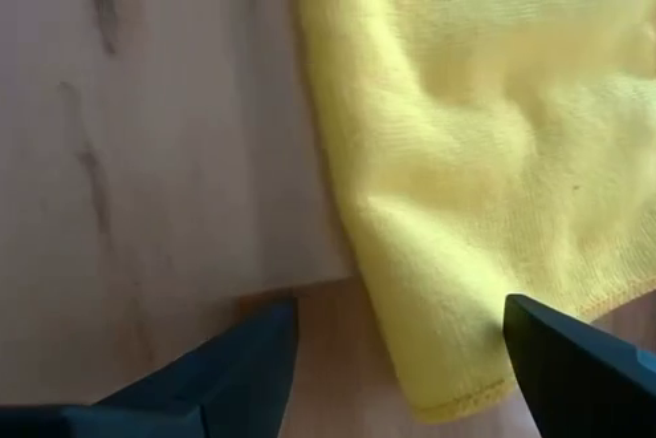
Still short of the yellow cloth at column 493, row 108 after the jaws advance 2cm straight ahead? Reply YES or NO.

YES

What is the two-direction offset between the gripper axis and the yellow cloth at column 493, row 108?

right by 2.8cm / up by 4.8cm

